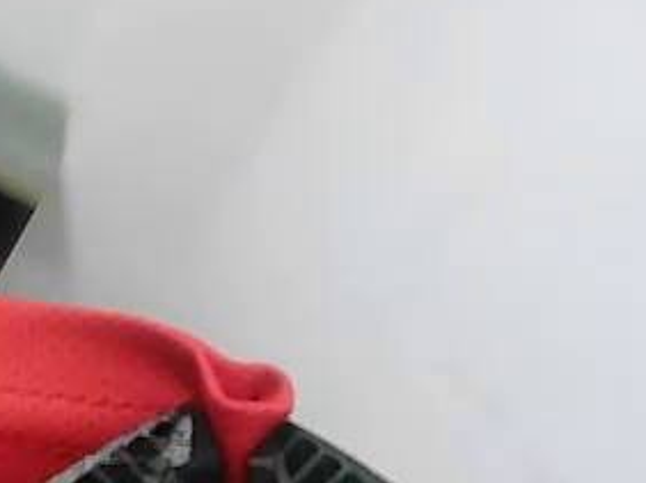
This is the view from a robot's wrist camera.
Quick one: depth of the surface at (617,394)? About 651 mm
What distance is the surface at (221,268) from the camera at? About 1257 mm
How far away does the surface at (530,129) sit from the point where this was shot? About 845 mm
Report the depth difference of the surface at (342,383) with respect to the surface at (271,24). About -457 mm
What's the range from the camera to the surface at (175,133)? About 1442 mm
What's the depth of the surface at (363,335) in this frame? About 919 mm
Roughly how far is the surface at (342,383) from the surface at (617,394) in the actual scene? About 315 mm
